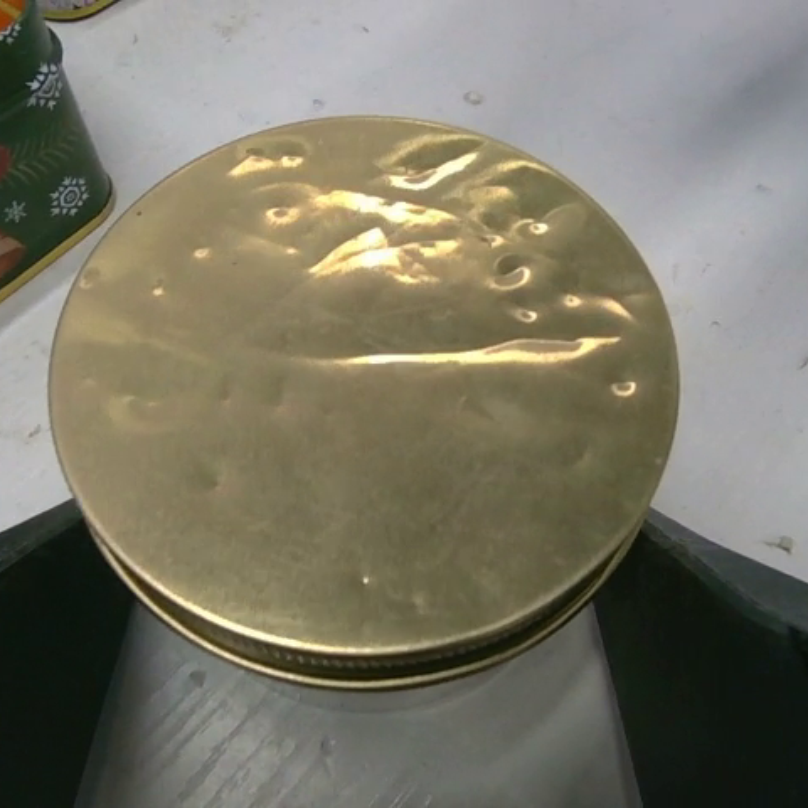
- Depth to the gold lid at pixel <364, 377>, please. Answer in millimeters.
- 93 millimeters
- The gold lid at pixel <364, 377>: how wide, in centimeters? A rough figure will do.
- 8 centimeters
